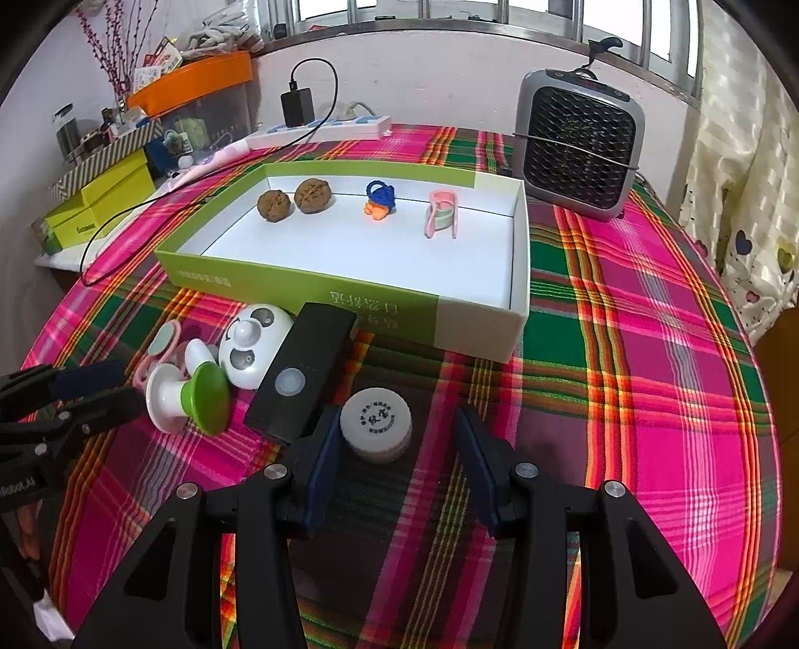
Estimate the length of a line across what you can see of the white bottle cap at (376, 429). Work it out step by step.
Physical size ≈ 2.9 cm
Endpoints: (376, 387), (376, 463)
Size in the image = 463 - 387 = 76 px
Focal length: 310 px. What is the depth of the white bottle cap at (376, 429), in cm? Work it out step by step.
Distance = focal length × physical size / size in the image = 310 × 2.9 / 76 = 11.8 cm
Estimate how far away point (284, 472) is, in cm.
7.5
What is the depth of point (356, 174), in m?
0.23
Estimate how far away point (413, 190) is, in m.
0.23
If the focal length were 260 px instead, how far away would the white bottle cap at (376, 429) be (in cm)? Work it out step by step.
Distance = focal length × physical size / size in the image = 260 × 2.9 / 76 = 9.9 cm
